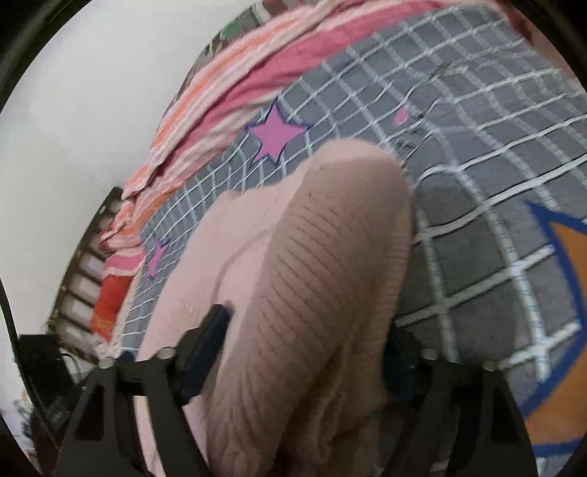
<question>Need to know if the spot at pixel (129,211) is further from the camera than the garment seen at (315,257).</question>
<answer>Yes</answer>
<question>Give me the range from the camera to the spot at pixel (279,88). Answer in a sentence.</question>
<answer>The spot at pixel (279,88) is at a depth of 0.290 meters.</answer>
<question>What's the spatial distance between the garment seen at (315,257) and the spot at pixel (371,415)? Answer in a sentence.</question>
<answer>The straight-line distance between the garment seen at (315,257) and the spot at pixel (371,415) is 0.074 meters.</answer>
<question>At what distance from the camera does the spot at pixel (218,341) appear? Answer in a sentence.</question>
<answer>Relative to the camera, the spot at pixel (218,341) sits at a depth of 0.091 meters.</answer>
<question>How far is the spot at pixel (279,88) located from the spot at pixel (454,236)? Answer in a sentence.</question>
<answer>The Euclidean distance from the spot at pixel (279,88) to the spot at pixel (454,236) measures 0.334 meters.</answer>
<question>Identify whichever of the spot at pixel (454,236) and the spot at pixel (125,205) lies farther from the camera. Answer in a sentence.</question>
<answer>Given the spot at pixel (454,236) and the spot at pixel (125,205), the farther one from the lens is the spot at pixel (125,205).</answer>
<question>Using depth, how far is the spot at pixel (218,341) from the spot at pixel (125,205)? Answer in a sentence.</question>
<answer>The vector from the spot at pixel (218,341) to the spot at pixel (125,205) has a length of 0.966 meters.</answer>
